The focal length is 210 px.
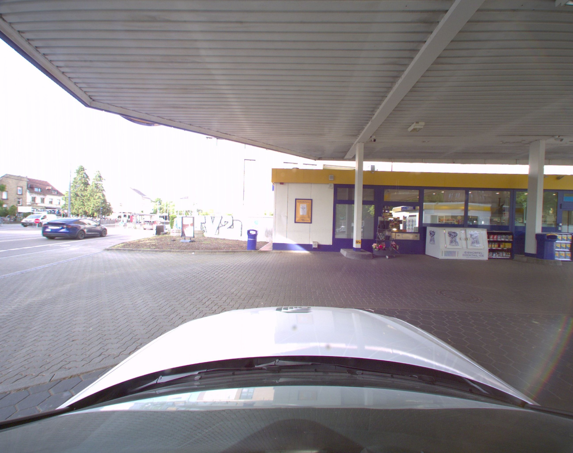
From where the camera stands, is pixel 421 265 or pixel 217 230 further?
pixel 217 230

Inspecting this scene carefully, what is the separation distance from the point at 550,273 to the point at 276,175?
31.2 ft

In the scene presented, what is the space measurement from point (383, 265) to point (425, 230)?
367 centimetres

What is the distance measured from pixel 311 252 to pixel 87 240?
1826cm

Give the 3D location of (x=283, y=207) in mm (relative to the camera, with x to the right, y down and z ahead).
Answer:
(-293, -786, 9402)

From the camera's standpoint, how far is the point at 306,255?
8538mm

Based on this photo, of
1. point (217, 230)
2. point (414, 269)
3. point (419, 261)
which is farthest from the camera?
point (217, 230)

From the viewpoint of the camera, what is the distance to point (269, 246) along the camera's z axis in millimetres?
10532

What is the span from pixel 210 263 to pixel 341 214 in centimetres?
565

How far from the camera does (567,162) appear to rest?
410 inches

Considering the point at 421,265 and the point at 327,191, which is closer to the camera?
the point at 421,265

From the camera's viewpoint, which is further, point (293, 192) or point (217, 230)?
point (217, 230)

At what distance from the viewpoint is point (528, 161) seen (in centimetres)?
844

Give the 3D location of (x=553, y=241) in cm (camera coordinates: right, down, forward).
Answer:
(1056, 66, 861)

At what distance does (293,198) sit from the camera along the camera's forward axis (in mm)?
9370

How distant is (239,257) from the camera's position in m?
8.39

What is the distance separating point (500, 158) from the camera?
10.5m

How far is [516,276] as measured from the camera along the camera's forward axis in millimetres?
6026

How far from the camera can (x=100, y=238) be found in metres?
18.5

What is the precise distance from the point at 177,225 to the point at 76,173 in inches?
2642

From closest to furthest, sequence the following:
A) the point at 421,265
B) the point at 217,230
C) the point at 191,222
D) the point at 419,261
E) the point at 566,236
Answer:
1. the point at 421,265
2. the point at 419,261
3. the point at 566,236
4. the point at 191,222
5. the point at 217,230

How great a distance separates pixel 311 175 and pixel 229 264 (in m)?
4.98

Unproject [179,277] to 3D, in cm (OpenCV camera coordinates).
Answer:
(-296, 137, 572)
